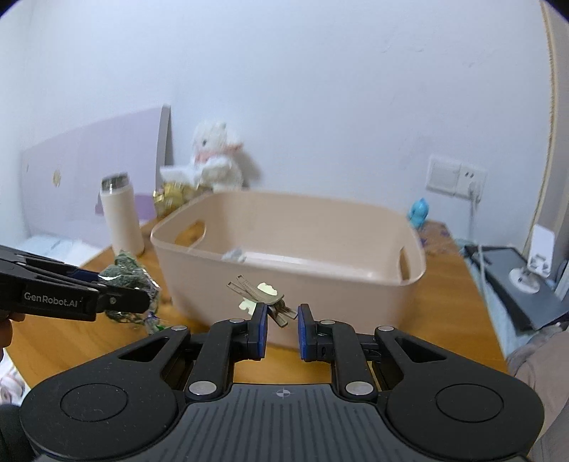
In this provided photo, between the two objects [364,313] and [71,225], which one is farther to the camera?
[71,225]

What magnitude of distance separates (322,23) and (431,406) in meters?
0.758

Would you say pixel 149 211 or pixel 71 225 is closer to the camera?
pixel 149 211

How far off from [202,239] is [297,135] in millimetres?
427

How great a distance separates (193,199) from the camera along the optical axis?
0.589 metres

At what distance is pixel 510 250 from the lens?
22.41 inches

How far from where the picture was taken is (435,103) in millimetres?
513

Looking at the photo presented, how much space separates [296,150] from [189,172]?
29.1 centimetres

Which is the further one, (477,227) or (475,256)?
(477,227)

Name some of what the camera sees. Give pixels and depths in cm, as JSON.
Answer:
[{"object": "packet", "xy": [130, 279], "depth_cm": 19.2}, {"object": "blue figurine", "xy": [419, 209], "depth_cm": 58.0}, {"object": "basket", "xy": [284, 284], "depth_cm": 22.5}]

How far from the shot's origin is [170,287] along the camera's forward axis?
286mm

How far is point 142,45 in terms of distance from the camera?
0.613 meters

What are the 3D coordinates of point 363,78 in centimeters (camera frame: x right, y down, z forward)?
(19.4, -42.3, 54.1)

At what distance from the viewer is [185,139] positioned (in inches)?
29.72

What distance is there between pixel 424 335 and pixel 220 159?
595 mm

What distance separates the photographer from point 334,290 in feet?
0.707

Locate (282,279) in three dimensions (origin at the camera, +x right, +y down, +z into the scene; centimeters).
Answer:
(-0.3, 2.6, 22.2)

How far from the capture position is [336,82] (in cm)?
56.6
